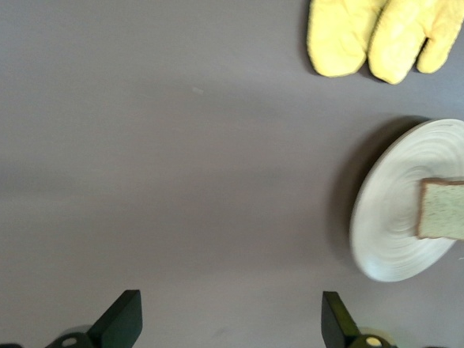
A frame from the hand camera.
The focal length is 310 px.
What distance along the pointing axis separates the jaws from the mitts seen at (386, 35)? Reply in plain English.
Looking down the gripper's axis, the fingertips are behind the mitts seen at (386, 35) by 23.6cm.

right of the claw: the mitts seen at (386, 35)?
yes

